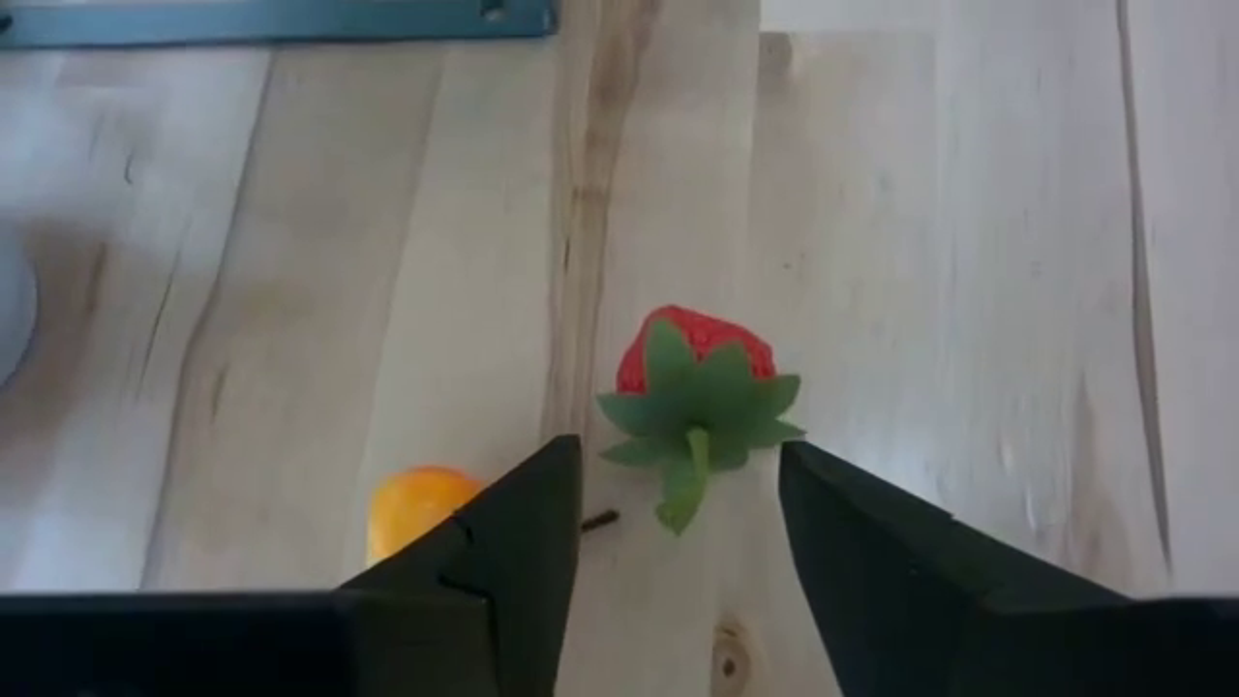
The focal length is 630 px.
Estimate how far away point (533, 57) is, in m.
0.173
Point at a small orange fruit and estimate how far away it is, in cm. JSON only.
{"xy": [419, 496], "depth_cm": 12.6}
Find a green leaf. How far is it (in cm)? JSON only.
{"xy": [668, 351], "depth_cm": 10.8}
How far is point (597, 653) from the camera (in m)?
0.134
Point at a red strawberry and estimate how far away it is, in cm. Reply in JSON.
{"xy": [699, 399], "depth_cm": 11.3}
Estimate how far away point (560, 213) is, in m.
0.160
